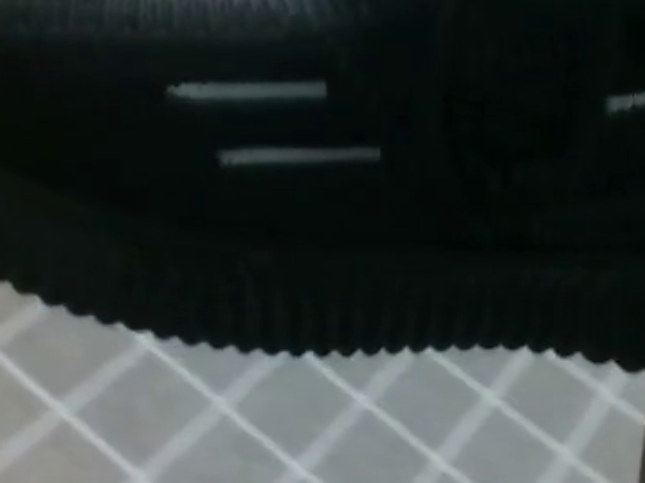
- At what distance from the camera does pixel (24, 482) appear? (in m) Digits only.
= 0.381
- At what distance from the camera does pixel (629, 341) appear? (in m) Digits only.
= 0.191
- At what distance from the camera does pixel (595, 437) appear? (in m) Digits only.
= 0.484
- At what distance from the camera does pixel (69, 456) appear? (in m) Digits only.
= 0.394
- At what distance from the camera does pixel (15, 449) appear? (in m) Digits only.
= 0.389
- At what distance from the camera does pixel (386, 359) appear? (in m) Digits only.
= 0.477
